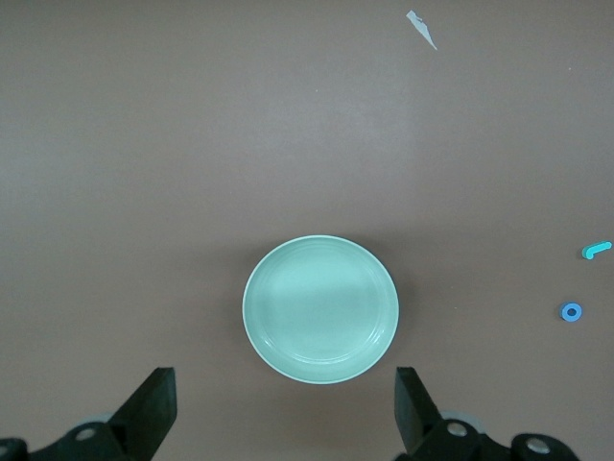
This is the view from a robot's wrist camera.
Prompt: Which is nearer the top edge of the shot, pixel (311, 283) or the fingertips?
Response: Pixel (311, 283).

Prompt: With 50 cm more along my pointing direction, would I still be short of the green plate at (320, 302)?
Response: No.

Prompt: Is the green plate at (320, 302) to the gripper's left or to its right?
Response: Right.

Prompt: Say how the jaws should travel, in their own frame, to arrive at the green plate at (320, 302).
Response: Right: 2.4 cm, down: 5.5 cm, forward: 32.2 cm.

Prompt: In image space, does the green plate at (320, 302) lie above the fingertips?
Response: Yes.

